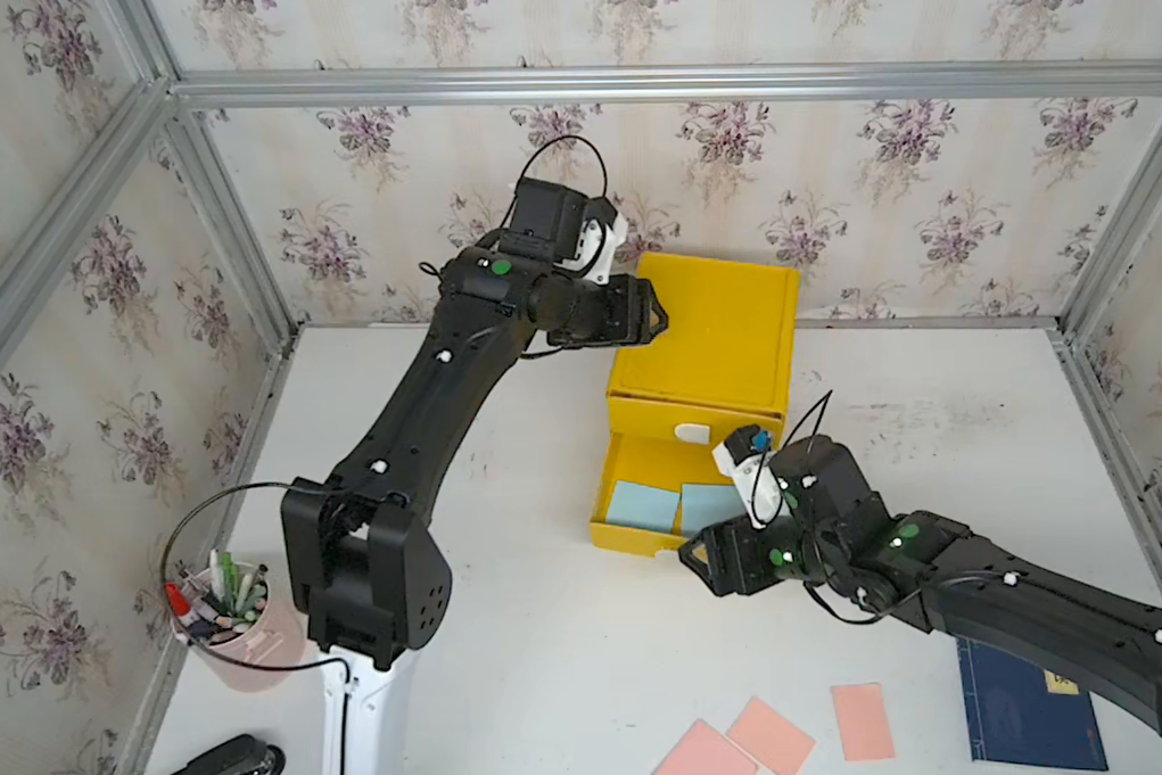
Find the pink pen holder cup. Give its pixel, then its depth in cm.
(196, 601), 83.5 cm
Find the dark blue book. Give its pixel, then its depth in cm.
(1015, 717), 86.0 cm
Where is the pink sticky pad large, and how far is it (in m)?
(705, 771), 0.838 m
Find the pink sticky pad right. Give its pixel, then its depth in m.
(862, 716), 0.877 m
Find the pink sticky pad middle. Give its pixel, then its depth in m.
(764, 733), 0.866 m
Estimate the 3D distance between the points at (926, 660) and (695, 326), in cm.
44.4
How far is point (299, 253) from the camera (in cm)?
117.4
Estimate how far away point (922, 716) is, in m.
0.875
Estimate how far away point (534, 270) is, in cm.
65.0
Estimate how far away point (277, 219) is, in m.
1.114
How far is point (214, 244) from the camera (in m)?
1.096
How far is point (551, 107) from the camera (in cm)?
102.4
